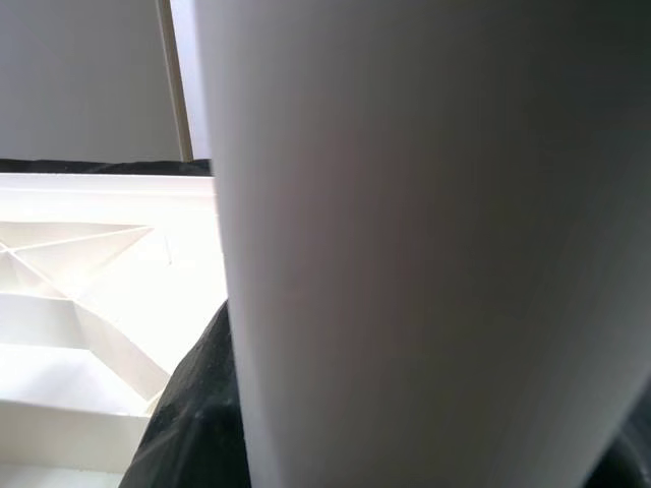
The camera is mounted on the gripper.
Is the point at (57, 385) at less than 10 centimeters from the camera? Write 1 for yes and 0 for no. 0
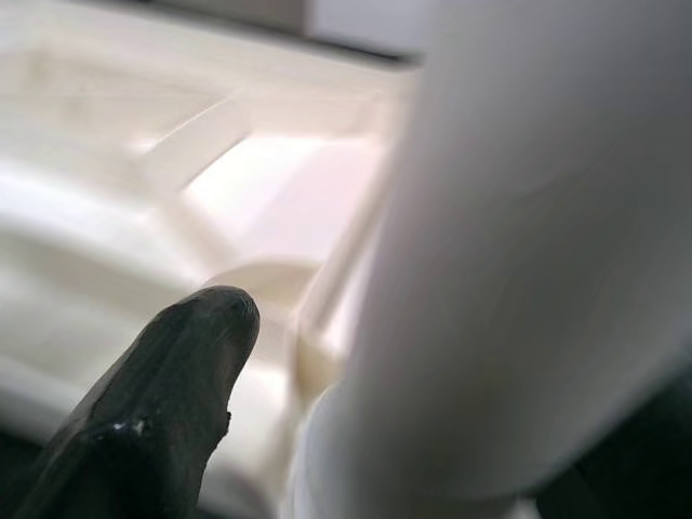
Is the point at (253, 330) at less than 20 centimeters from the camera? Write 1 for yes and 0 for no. 1
